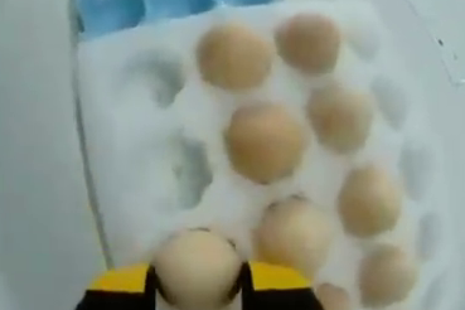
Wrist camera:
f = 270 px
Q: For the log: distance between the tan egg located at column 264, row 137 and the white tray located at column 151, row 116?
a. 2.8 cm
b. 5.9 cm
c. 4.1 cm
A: b
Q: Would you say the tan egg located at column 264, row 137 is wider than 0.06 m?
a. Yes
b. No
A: b
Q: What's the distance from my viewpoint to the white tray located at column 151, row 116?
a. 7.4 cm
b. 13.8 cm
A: b
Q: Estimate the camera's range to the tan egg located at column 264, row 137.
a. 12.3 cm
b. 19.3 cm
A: a
